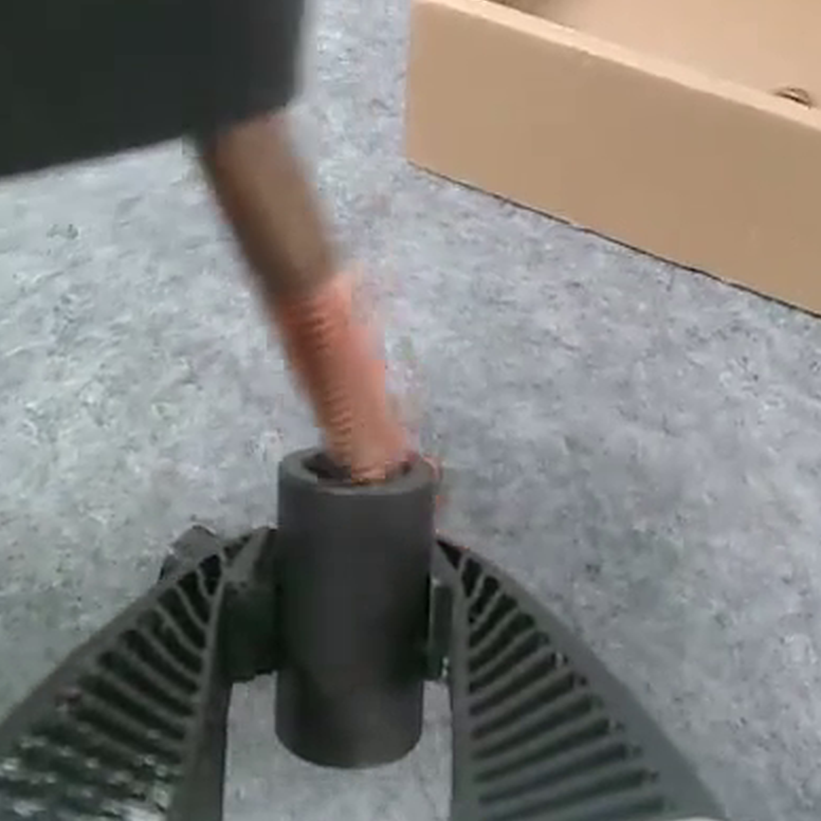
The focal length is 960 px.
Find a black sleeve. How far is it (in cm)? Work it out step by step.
Location: (348, 608)
Opposite edges: (276, 608), (430, 608)
Size in the image = 430 − 276 = 154 px
Physical size ≈ 1.9 cm
Depth = focal length × physical size ÷ size in the image = 960 × 1.9 ÷ 154 = 11.8 cm
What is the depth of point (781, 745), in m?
0.233
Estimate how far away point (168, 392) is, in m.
0.281
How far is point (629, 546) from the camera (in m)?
0.260
